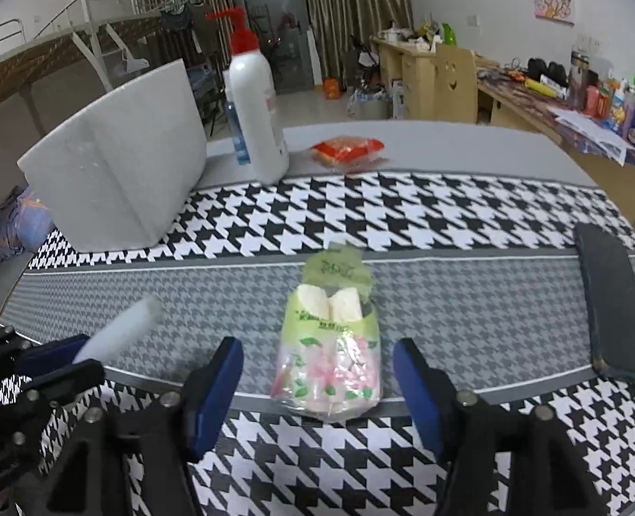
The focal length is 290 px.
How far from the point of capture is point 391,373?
0.150m

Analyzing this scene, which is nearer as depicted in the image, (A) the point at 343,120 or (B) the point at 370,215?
(B) the point at 370,215

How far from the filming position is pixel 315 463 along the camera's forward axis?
0.393 feet

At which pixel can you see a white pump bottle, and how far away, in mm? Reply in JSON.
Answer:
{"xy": [253, 95], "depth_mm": 230}

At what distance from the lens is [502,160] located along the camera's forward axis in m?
0.298

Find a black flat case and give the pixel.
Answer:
(609, 299)

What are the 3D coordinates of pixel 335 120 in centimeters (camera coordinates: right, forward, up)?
(16.4, 238.2, 125.4)

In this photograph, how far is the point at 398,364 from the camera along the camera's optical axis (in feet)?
0.354

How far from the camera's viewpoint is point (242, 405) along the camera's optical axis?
0.146 metres

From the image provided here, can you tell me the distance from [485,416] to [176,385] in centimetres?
17.5

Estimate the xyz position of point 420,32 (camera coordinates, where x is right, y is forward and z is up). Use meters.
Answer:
(0.931, 1.860, 2.056)

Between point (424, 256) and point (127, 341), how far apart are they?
0.669 ft

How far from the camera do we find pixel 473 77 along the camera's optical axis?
2.168ft

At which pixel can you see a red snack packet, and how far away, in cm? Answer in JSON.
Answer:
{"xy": [347, 149], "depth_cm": 29.0}

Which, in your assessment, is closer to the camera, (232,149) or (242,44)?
(242,44)

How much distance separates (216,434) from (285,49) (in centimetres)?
396.9

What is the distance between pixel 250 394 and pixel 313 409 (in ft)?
0.162

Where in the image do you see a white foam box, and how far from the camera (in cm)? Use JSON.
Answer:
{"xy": [121, 174], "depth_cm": 19.9}

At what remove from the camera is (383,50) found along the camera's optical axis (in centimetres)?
199.9

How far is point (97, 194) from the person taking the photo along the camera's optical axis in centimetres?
20.6

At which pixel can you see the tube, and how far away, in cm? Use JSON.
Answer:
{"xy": [121, 328], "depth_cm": 11.8}
